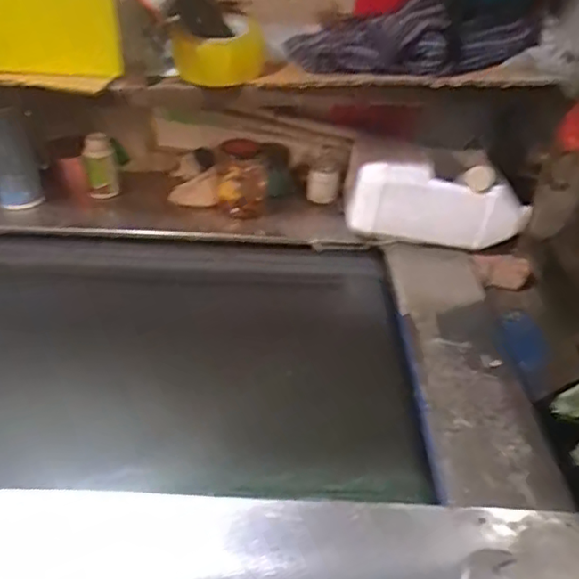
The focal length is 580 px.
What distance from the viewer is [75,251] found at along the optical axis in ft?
3.060

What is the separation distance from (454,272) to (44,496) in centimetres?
69.0

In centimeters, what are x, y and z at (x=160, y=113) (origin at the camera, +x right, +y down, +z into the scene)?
(-20.6, -28.2, 93.6)

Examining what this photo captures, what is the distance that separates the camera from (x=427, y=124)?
3.509 feet

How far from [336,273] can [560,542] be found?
1.606 ft

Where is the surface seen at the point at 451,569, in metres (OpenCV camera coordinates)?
(0.141, 0.245, 0.510)

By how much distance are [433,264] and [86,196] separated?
61.0 cm

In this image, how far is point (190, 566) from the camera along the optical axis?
50.9 cm

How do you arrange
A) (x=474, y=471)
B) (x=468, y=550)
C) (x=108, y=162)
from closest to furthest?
1. (x=468, y=550)
2. (x=474, y=471)
3. (x=108, y=162)

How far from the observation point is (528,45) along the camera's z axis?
0.865 metres

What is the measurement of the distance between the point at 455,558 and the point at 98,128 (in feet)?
2.663

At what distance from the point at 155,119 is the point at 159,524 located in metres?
0.669

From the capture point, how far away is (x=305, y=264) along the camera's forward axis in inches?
36.66

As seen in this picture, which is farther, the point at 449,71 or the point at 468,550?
the point at 449,71

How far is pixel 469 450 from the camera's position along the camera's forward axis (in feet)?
2.067

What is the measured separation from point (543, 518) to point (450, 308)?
1.535 feet

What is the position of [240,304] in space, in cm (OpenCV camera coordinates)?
(-7.4, 2.2, 87.4)

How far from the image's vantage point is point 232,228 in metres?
0.995

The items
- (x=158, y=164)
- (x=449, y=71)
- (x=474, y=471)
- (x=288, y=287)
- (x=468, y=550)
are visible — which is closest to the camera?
(x=468, y=550)

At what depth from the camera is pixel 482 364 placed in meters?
0.740

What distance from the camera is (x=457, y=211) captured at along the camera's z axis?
918 mm

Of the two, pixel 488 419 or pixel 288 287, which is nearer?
pixel 488 419
